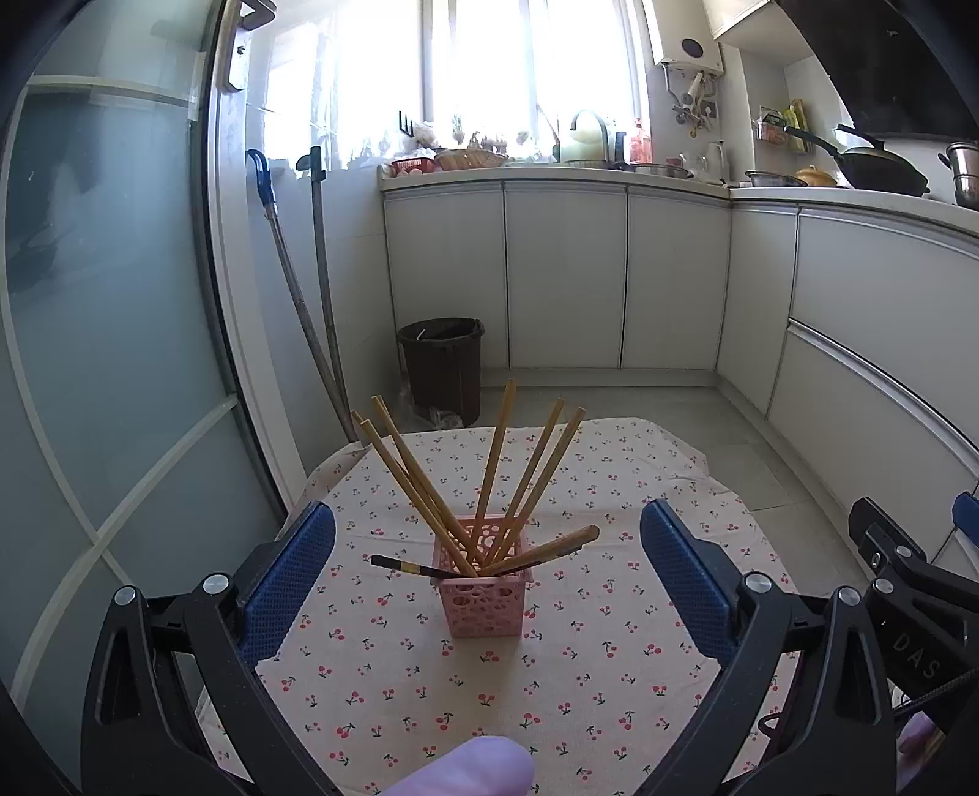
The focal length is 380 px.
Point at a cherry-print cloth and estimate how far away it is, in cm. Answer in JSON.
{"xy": [603, 678], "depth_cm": 25.2}
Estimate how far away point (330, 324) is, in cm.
66.7
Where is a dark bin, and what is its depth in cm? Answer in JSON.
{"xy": [440, 349], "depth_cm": 101.3}
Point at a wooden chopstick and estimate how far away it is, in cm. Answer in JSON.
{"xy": [505, 540], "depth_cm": 29.5}
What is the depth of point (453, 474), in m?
0.531
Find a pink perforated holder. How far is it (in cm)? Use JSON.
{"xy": [481, 606], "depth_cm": 27.8}
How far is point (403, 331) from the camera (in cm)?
113.4
